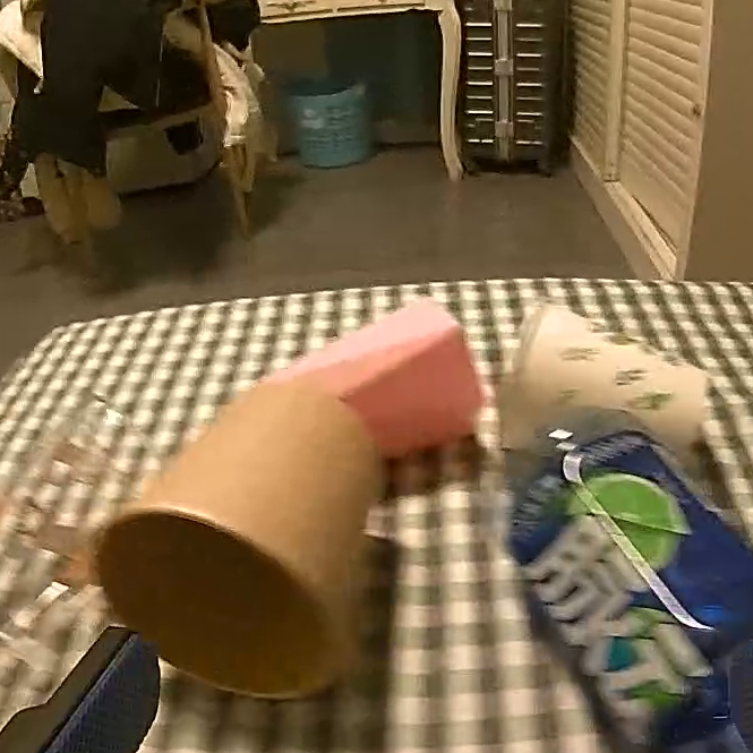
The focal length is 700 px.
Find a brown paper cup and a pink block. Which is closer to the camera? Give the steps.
Brown paper cup: at (271, 544), depth ≈ 18.5 cm
Pink block: at (402, 370), depth ≈ 28.9 cm
Depths: 18.5 < 28.9
Closer to the camera: brown paper cup
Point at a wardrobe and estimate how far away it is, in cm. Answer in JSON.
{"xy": [717, 206], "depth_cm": 107.9}
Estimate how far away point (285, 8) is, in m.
1.79
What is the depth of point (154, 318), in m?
0.45
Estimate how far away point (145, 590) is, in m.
0.23
